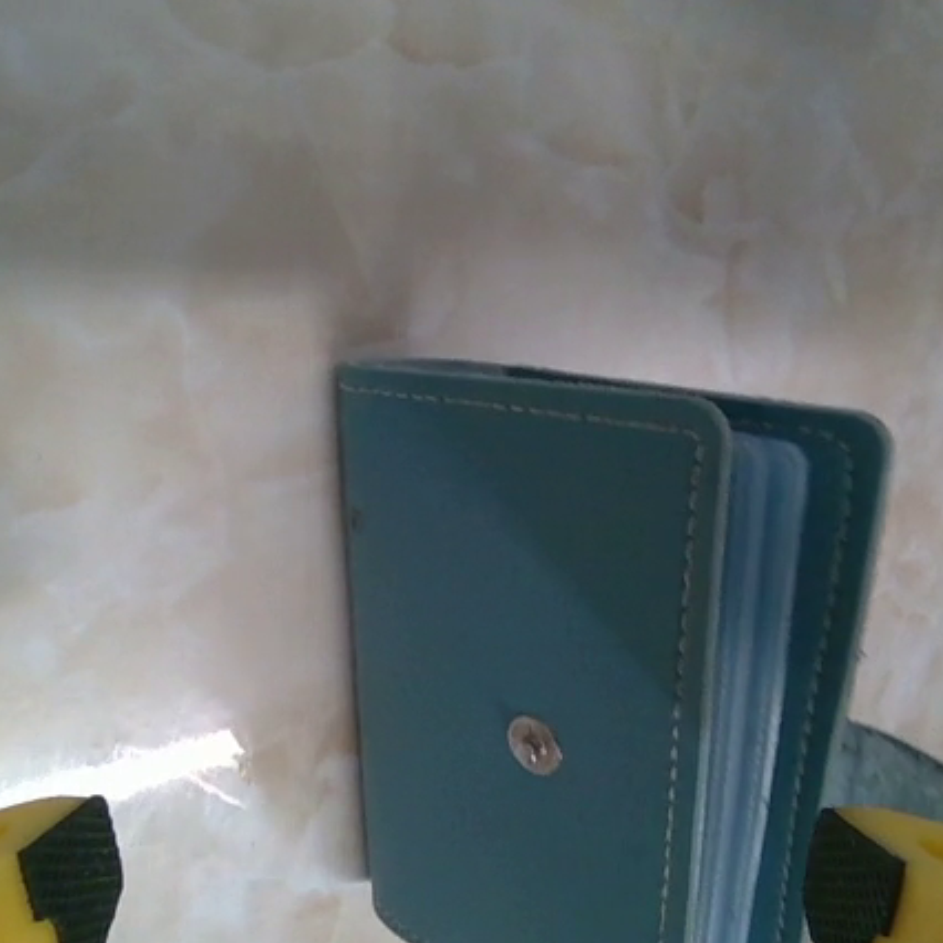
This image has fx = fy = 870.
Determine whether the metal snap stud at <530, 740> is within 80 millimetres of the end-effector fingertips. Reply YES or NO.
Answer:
YES
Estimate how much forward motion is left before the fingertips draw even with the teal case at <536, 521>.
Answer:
3.6 centimetres
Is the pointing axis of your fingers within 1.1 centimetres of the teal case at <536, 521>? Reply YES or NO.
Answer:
NO
